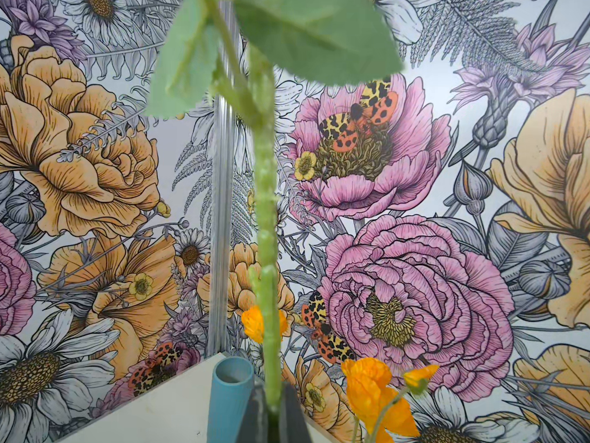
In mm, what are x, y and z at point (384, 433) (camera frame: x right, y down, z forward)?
(73, 165, 225)

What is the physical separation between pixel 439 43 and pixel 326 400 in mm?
682

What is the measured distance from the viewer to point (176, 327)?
723mm

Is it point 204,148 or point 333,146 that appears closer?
point 333,146

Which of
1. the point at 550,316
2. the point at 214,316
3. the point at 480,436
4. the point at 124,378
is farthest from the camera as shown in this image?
the point at 214,316

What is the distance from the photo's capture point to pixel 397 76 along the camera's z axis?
1.622 feet

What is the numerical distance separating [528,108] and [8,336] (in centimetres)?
88.7

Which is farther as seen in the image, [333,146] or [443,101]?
[333,146]

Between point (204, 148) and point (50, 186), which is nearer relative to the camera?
point (50, 186)

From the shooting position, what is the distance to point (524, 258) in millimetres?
412

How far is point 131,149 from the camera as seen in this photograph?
0.558 m

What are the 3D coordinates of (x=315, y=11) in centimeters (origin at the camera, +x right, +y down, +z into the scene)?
(0.4, -4.4, 6.6)

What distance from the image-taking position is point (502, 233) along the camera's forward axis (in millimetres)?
425

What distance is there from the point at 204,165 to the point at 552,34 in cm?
64.6

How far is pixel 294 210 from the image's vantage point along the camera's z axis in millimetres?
641

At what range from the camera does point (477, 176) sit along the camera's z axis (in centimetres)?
43.8

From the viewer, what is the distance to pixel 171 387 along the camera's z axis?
2.155ft

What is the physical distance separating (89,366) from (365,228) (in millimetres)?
655

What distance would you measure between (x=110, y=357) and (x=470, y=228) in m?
0.766

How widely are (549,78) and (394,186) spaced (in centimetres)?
22.0

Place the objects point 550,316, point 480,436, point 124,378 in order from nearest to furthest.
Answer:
point 550,316 < point 480,436 < point 124,378

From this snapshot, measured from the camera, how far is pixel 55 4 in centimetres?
43.3

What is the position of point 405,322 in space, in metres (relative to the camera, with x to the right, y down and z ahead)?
(0.200, 0.175, 0.514)
